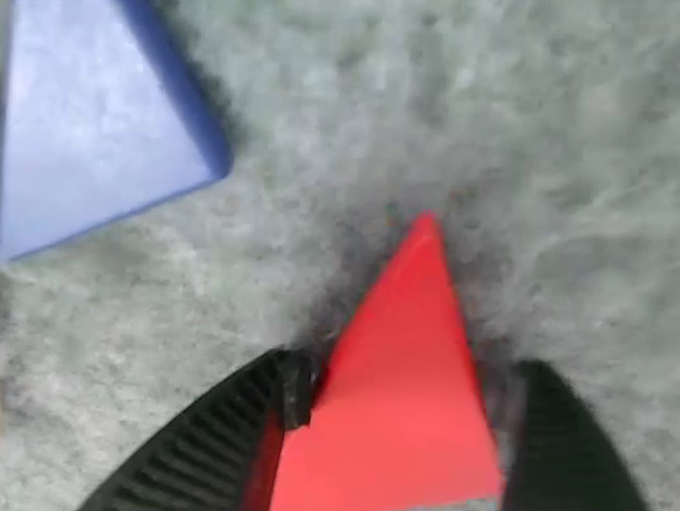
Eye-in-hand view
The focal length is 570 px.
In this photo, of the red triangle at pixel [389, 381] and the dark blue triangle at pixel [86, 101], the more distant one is the red triangle.
